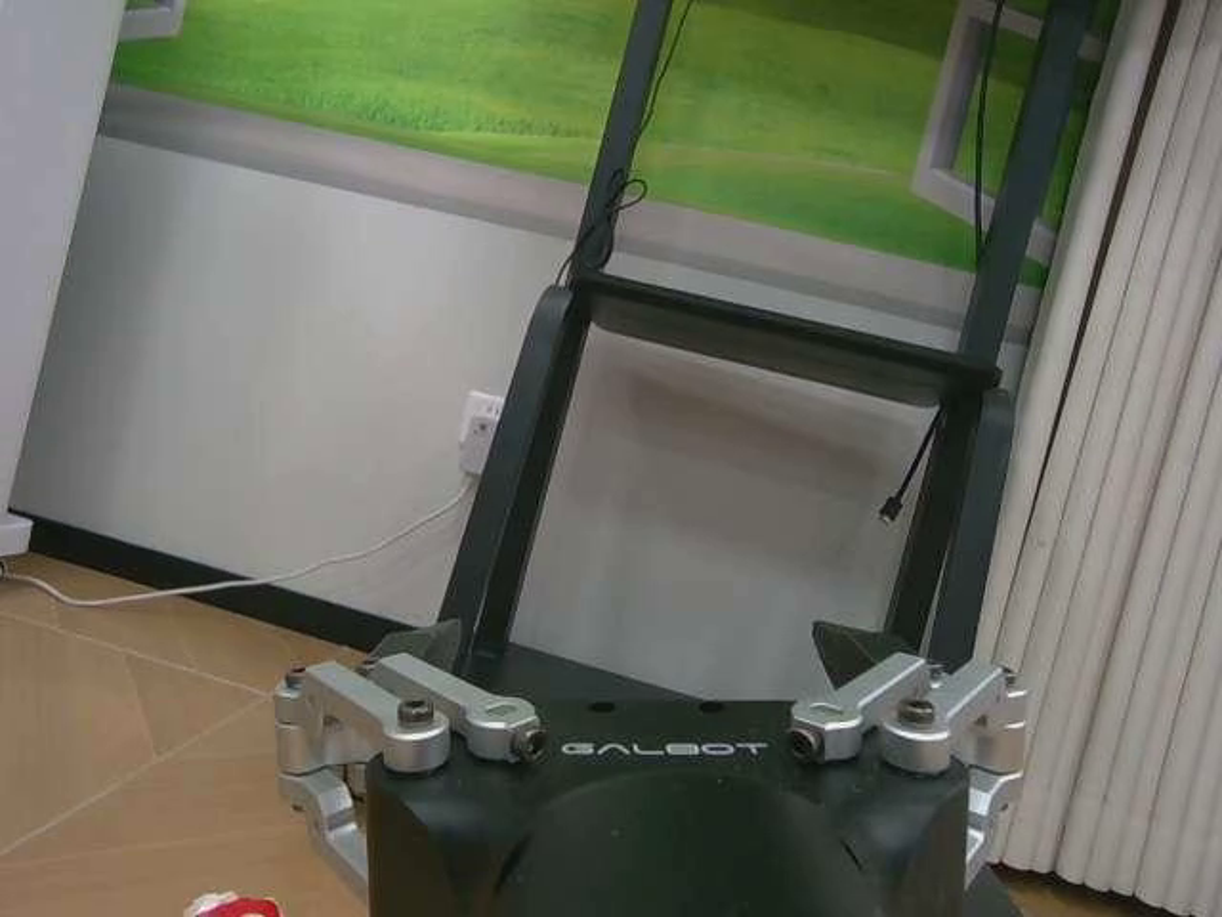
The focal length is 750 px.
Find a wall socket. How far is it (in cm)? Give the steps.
Location: (482, 411)
Edge pixels: (464, 471), (487, 394)
Apparent size = √((487 - 464)² + (471 - 394)²) = 80 px
Actual size ≈ 12.3 cm
Depth = focal length · actual size / apparent size = 750 · 12.3 / 80 = 115.3 cm
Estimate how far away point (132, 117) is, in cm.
120.1
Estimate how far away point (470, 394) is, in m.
1.147
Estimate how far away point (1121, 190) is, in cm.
94.4
